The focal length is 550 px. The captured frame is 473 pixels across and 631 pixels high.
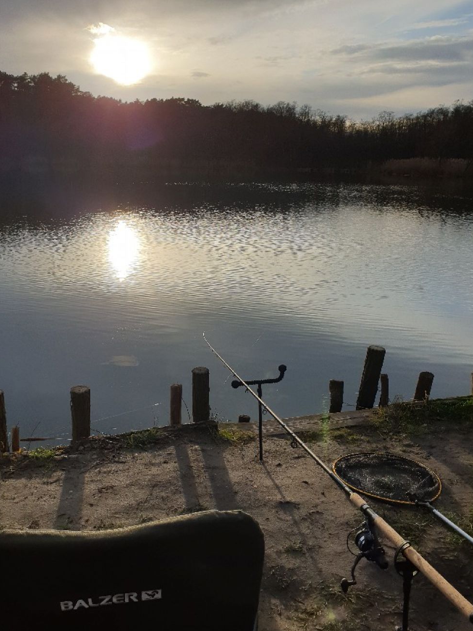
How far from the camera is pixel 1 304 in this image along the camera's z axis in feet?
54.0

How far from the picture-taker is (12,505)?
4.96 metres

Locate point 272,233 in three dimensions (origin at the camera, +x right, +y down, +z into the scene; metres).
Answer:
(1.91, -4.37, 29.85)

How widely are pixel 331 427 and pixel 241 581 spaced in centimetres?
534

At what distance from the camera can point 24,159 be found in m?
74.1

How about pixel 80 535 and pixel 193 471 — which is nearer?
pixel 80 535

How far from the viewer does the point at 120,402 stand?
10.5 meters

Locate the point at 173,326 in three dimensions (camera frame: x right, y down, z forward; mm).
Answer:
(-1682, 302, 14651)

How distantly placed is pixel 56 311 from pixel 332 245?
14.8 metres

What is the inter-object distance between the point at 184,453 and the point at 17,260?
1834cm

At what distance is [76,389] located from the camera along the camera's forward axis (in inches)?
271

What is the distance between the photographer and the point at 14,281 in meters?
19.1

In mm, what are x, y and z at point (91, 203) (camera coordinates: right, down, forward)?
(-10911, -8387, 41617)

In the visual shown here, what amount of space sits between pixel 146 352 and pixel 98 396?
2347mm

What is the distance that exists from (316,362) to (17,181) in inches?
2071

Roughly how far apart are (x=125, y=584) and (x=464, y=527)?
4083 millimetres

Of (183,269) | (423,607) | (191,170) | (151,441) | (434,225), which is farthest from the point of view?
(191,170)

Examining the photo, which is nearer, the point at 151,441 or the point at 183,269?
the point at 151,441

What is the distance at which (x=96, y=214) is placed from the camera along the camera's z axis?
3603 centimetres

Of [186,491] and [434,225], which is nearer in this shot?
[186,491]

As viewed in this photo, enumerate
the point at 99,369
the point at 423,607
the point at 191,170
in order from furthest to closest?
the point at 191,170
the point at 99,369
the point at 423,607

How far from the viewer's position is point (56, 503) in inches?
197

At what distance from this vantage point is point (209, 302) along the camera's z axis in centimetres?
1696
